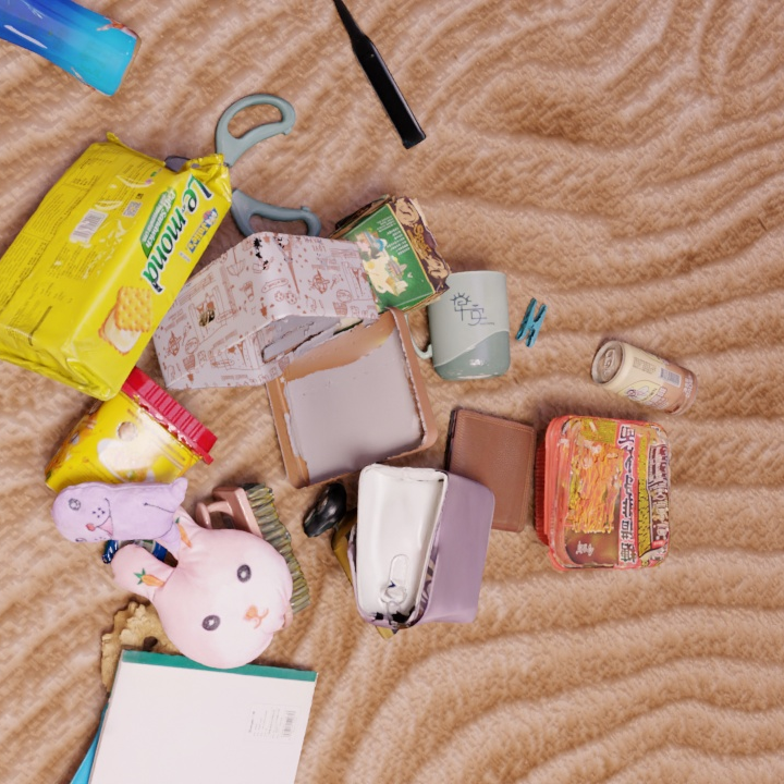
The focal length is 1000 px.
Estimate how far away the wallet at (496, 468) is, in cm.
107.8
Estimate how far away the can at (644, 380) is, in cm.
116.2
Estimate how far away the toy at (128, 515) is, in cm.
82.0
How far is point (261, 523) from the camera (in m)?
0.909
